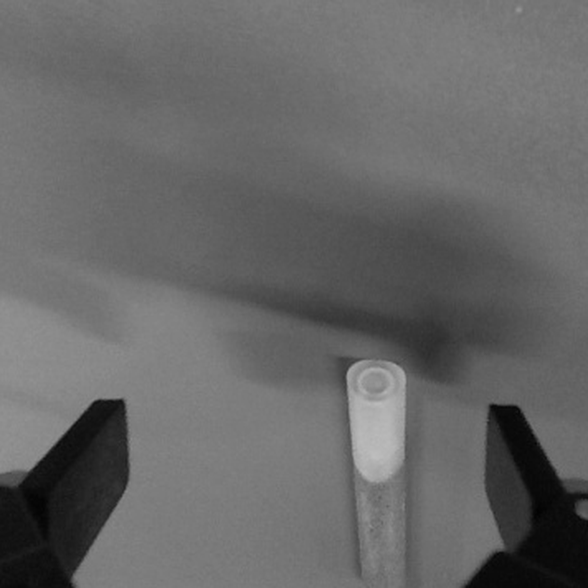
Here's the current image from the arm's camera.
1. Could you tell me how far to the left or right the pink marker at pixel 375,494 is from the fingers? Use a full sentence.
The horizontal offset in the image from the tool tip to the pink marker at pixel 375,494 is 0.8 in to the right.
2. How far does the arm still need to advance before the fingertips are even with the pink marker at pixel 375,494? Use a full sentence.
The fingertips would draw level with the pink marker at pixel 375,494 after a forward move of 1.2 in.
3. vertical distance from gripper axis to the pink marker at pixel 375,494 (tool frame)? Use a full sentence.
In the wrist camera image, the vertical offset of the pink marker at pixel 375,494 from the gripper's pointing line is 1.2 in down.
